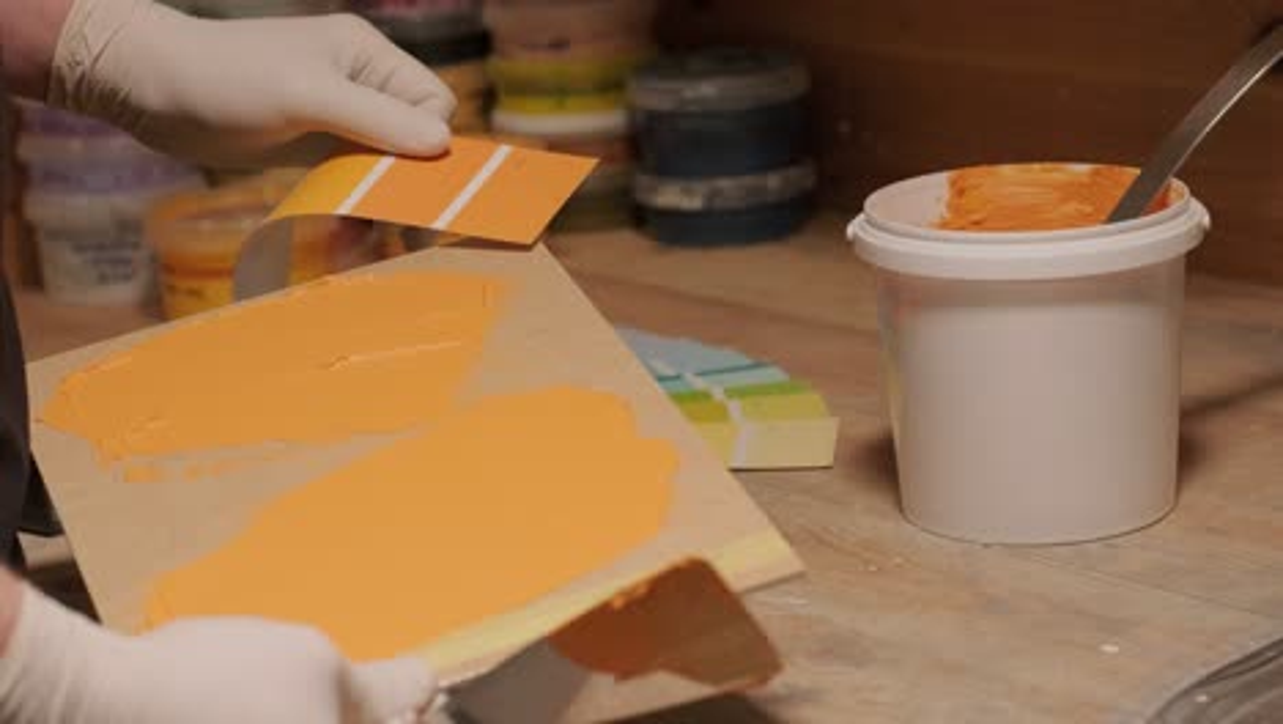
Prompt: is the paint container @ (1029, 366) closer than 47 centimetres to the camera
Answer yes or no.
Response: No

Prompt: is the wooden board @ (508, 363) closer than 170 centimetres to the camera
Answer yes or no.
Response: Yes

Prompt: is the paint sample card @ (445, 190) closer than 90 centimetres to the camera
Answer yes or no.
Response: No

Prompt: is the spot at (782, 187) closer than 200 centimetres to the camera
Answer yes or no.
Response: Yes

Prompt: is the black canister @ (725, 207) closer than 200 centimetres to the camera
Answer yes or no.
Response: Yes

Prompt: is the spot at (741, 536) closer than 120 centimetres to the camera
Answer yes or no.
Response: Yes

